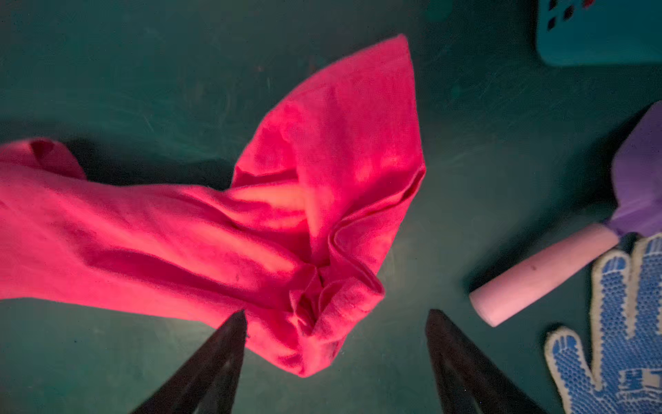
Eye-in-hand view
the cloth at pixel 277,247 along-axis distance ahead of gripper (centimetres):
6.3
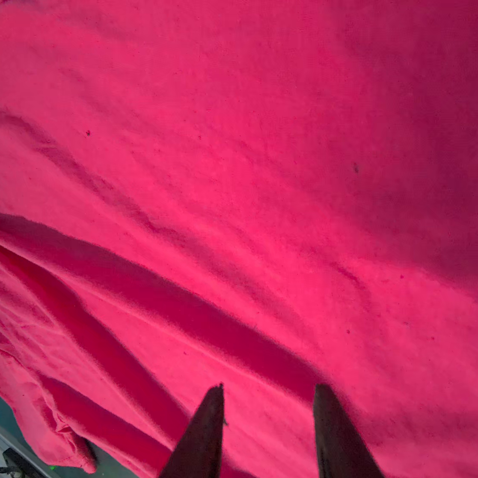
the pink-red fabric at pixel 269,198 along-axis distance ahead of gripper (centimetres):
6.1
